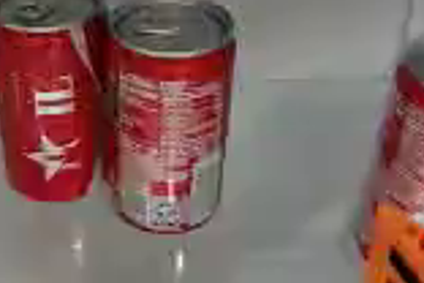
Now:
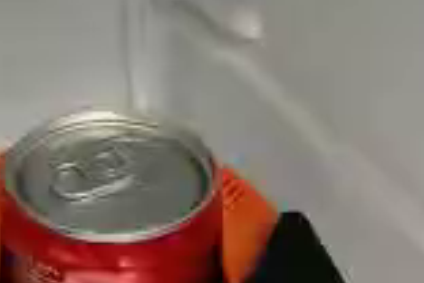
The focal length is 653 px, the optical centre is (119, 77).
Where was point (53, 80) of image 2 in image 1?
[343, 11]
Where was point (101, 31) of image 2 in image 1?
out of view
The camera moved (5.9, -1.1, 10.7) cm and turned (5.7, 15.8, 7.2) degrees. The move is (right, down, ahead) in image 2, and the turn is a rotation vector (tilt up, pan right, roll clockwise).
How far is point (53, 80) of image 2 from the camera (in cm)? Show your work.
In image 1: (343, 11)
Lens distortion: small
With the camera's turn undone = (343, 11) rotated by (-5.7, -15.8, -7.2) degrees = (149, 63)
Parallax in x = 149 - 53 = 96 px
Pixels from centre = 149 - 119 = 30 px
Depth = (focal length * move right - pixels from centre * move ahead) / parallax = (653 * 5.9 - 30 * 10.7) / 96 = (3852.7 - 321) / 96 = 3531.7 / 96 = 36.8 cm
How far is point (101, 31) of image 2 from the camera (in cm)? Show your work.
In image 1: out of view, so can't triangulate
Depth: about 36.2 cm
